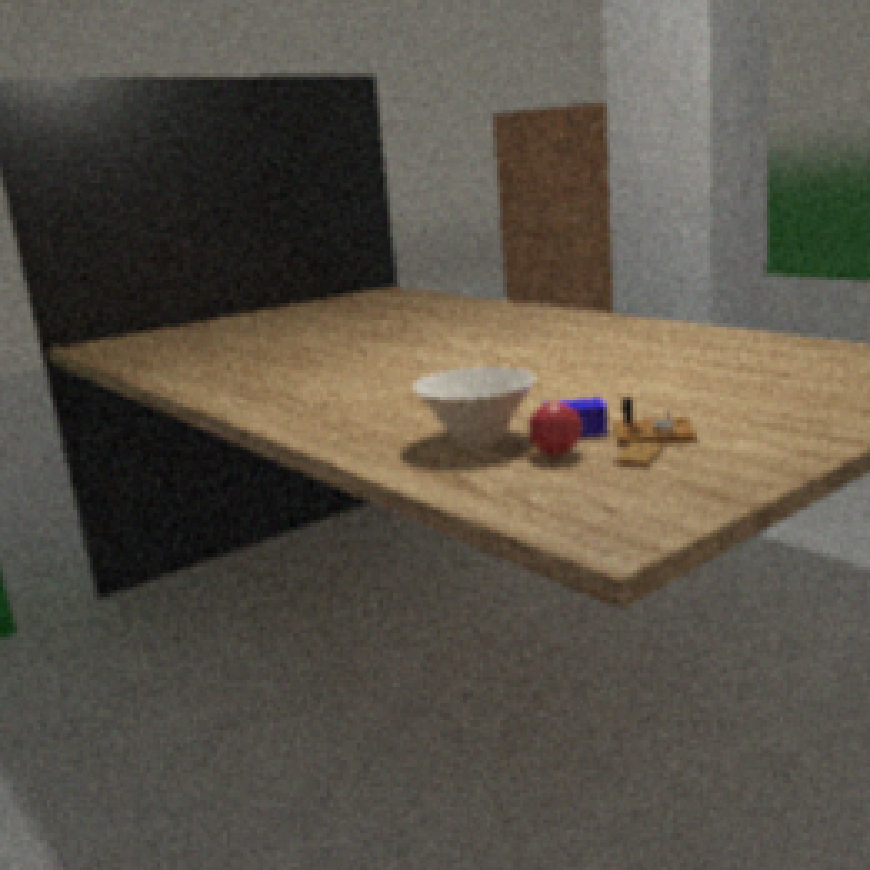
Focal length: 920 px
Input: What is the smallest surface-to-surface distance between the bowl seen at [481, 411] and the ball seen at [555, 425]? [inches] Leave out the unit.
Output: 1
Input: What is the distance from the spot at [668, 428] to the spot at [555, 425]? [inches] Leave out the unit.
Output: 6
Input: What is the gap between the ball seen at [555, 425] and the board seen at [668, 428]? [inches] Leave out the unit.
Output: 2
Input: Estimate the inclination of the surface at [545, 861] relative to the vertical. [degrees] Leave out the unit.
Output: 90
